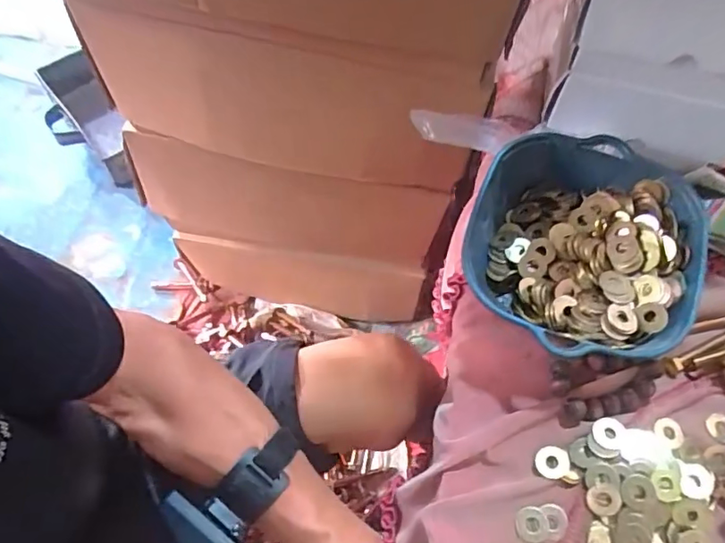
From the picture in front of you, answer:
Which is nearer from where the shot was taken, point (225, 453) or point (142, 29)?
point (225, 453)

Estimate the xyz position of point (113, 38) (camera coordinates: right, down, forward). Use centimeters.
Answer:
(-22.5, -21.2, 50.5)

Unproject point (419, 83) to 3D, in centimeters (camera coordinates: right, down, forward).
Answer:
(5.2, -16.8, 47.4)

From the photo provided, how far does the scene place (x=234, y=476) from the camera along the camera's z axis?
36.0 cm

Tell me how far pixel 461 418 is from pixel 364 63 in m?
0.313

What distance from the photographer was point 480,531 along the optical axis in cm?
39.8

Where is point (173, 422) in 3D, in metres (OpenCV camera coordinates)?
(-0.127, 0.103, 0.373)

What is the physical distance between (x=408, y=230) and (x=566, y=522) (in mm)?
416

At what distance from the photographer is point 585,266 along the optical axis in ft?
1.430

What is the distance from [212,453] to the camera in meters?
0.364

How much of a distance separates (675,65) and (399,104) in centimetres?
23.5

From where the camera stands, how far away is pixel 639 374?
16.75 inches

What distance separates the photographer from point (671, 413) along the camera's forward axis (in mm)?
422

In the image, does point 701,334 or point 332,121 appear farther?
point 332,121

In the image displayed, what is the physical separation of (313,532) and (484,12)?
386mm

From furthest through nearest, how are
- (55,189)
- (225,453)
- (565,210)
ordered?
(55,189), (565,210), (225,453)

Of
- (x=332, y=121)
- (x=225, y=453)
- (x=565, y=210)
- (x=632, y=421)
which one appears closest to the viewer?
(x=225, y=453)

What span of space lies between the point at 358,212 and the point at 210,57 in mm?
255

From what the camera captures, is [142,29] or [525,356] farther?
[142,29]

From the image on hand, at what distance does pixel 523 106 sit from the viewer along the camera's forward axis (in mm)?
546

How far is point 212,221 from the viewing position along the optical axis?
0.731 meters

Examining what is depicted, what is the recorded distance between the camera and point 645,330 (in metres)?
0.405

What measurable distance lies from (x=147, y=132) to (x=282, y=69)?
20.5 cm
